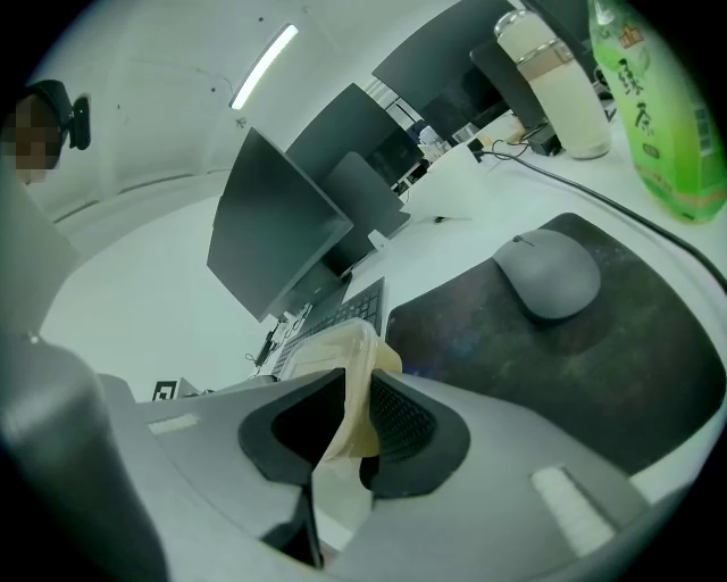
### So how far away from us is the surface at column 477, row 379 in this picture, in mm? A rough figure will do.
about 100 millimetres

### The surface at column 449, row 279 closer than 130 millimetres to the lens? Write 1 for yes and 0 for no.
0

### the depth at the surface at column 399, row 272, in mm? A rough figure will do.
about 309 millimetres

### Can you measure the surface at column 399, row 272 to the surface at column 345, row 292, in mm? A rough figure will do.
about 189 millimetres

